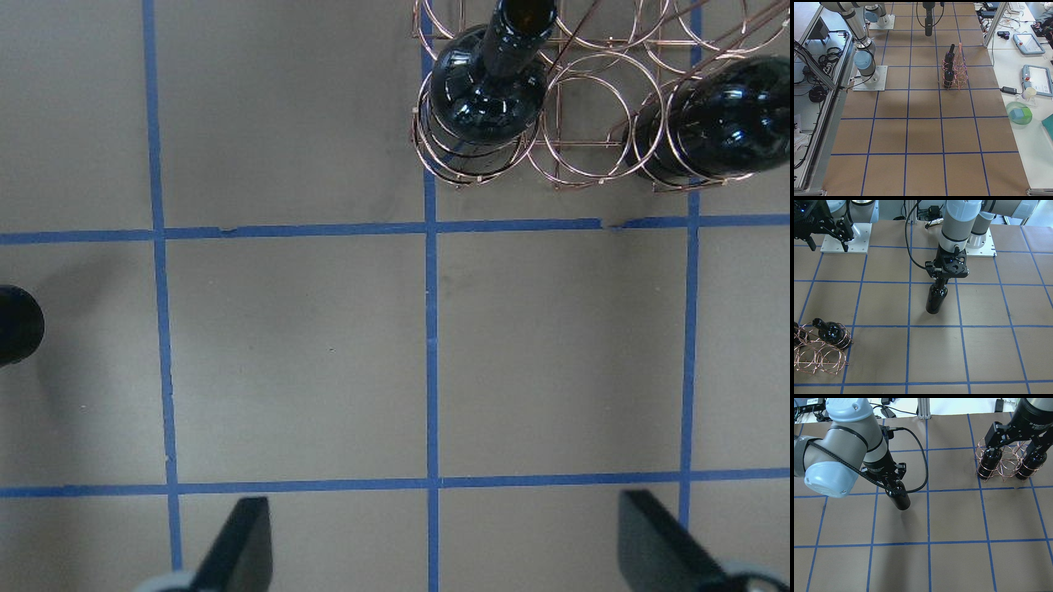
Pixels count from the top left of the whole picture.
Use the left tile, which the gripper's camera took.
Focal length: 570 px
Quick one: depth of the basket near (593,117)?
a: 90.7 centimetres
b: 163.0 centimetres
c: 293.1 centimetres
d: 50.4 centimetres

d: 50.4 centimetres

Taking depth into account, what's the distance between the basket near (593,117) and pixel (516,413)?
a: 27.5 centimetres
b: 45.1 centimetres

a: 27.5 centimetres

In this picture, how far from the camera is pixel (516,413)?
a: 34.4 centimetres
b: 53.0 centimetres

b: 53.0 centimetres

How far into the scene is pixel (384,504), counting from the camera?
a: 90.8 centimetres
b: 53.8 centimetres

b: 53.8 centimetres

